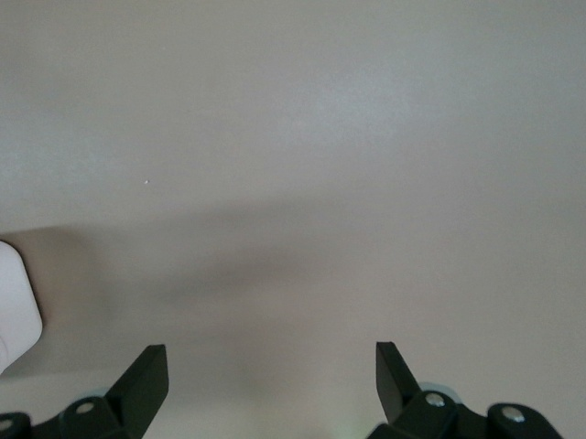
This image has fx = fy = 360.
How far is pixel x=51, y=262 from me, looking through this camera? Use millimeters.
approx. 591 mm
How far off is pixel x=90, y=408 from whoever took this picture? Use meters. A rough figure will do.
approx. 0.10 m
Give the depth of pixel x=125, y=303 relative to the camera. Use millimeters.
approx. 601 mm
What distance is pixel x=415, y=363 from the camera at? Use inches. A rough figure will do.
approx. 24 in
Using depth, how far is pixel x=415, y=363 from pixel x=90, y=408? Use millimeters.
approx. 601 mm
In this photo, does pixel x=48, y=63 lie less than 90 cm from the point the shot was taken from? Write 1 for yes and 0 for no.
1
